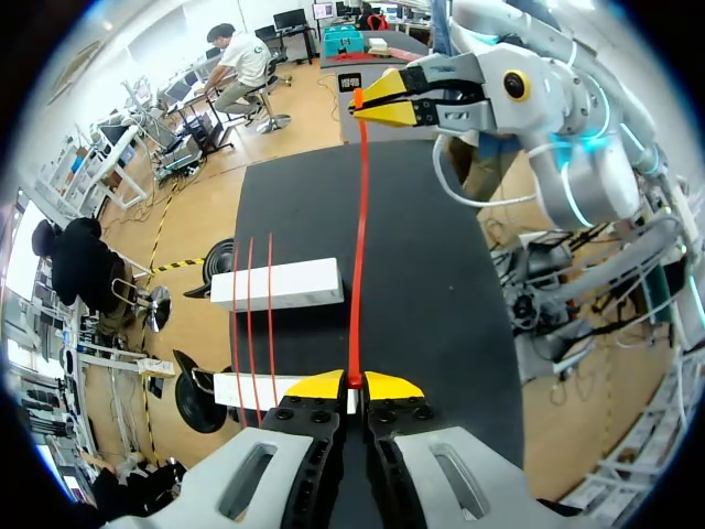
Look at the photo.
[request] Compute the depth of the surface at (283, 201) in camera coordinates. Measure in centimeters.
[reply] 64.1 cm.
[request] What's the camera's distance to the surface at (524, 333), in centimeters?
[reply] 100.7 cm.
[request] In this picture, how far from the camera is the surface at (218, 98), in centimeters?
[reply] 137.1 cm.
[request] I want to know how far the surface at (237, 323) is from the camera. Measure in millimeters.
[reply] 508 mm.
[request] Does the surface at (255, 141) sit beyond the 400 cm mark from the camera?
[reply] No.
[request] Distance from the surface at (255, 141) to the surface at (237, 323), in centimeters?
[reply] 219.6 cm.
